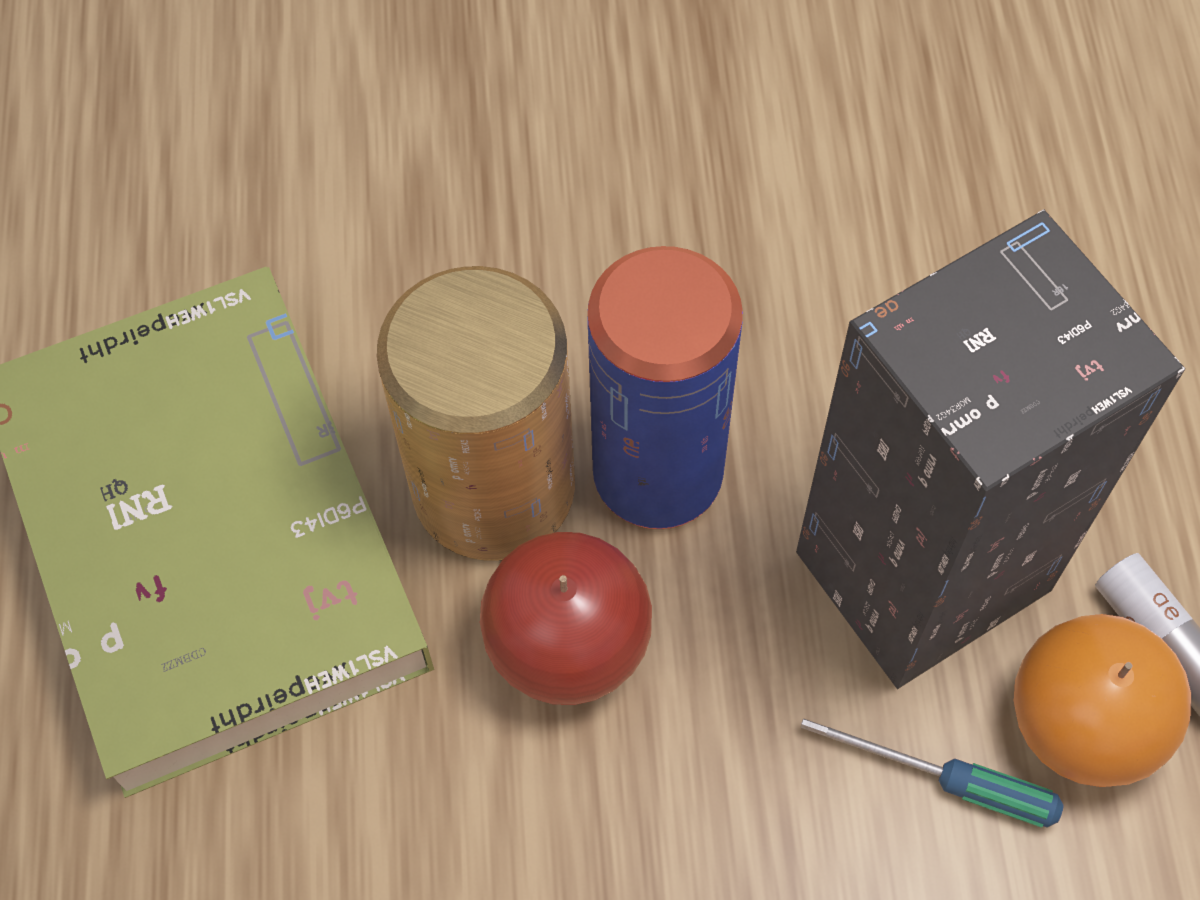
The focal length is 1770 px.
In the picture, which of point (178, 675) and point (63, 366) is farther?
point (63, 366)

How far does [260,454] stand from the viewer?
2.285 feet

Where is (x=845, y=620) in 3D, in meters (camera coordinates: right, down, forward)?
(0.096, 0.067, 0.693)

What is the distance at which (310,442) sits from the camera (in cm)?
69.9

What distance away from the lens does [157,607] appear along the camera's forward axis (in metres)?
0.67

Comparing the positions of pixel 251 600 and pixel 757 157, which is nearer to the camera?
pixel 251 600

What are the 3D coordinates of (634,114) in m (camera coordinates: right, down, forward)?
(0.016, -0.152, 0.799)

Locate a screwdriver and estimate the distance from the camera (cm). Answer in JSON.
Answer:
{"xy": [970, 782], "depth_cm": 65.1}

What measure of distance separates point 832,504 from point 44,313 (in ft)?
1.15

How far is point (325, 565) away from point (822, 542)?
0.621ft

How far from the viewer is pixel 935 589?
59.0 centimetres

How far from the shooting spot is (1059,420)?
52.3 centimetres

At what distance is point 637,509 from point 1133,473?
0.670 feet

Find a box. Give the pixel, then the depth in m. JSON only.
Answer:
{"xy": [976, 442], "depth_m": 0.520}

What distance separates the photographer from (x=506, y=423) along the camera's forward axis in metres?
0.60

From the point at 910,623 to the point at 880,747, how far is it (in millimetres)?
60

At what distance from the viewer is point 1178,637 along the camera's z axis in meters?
0.67

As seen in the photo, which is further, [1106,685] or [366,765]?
[366,765]

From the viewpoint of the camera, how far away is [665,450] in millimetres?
641
